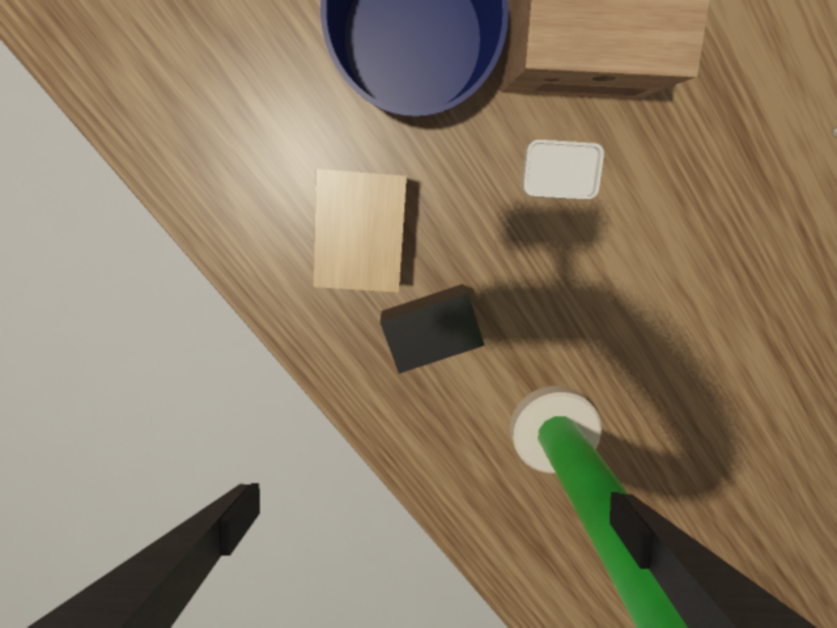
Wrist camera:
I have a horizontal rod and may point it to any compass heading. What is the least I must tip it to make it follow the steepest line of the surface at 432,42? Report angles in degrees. 0°
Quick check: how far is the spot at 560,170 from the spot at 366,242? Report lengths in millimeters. 193 millimetres
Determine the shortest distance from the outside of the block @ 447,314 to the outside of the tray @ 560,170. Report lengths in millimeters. 102 millimetres
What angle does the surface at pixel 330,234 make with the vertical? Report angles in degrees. 90°
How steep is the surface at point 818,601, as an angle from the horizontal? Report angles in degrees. 0°
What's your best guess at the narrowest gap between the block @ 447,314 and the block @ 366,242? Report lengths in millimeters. 24 millimetres
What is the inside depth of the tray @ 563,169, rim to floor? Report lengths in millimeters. 8 millimetres
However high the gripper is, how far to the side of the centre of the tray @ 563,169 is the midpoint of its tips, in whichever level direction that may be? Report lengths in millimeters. 168 millimetres
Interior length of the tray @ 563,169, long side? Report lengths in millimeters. 64 millimetres
